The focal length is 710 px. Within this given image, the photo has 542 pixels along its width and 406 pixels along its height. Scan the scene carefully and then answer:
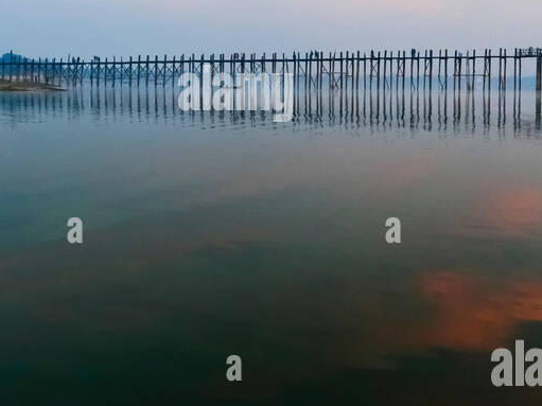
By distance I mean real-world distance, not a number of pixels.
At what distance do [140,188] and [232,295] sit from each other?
10.8m

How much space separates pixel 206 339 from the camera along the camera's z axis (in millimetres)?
9649

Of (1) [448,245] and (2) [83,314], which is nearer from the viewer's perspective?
(2) [83,314]

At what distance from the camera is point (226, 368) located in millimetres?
8810

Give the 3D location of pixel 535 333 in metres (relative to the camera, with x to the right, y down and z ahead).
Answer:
(3.55, 1.74, 9.98)

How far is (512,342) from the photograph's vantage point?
31.8 ft

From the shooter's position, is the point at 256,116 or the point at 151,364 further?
the point at 256,116

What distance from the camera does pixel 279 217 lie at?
57.3 ft

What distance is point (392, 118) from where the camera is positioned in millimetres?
57382

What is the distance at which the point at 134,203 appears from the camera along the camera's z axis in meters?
19.2

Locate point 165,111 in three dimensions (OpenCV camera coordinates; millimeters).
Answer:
(-9579, -8305, 63491)

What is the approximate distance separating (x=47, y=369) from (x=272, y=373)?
2702mm

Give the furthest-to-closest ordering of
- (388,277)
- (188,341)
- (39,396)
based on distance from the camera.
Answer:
(388,277) > (188,341) > (39,396)

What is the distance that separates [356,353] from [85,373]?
3.37 metres

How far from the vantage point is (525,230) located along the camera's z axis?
16.3 meters

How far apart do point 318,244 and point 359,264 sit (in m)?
1.66

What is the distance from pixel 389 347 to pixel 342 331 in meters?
0.79

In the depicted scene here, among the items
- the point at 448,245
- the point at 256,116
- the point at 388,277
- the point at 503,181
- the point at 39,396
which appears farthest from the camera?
the point at 256,116

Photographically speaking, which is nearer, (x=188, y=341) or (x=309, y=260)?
(x=188, y=341)

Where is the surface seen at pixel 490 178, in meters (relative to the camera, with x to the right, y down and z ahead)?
(7.32, -0.86, 24.25)

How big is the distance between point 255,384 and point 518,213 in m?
11.9

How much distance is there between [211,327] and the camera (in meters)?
10.1

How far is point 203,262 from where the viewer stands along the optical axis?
13493 millimetres
